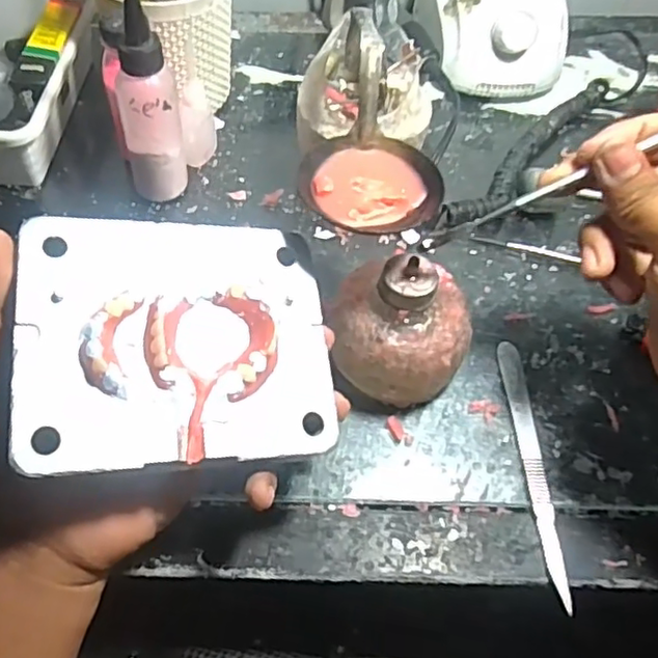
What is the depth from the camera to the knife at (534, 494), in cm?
33.7
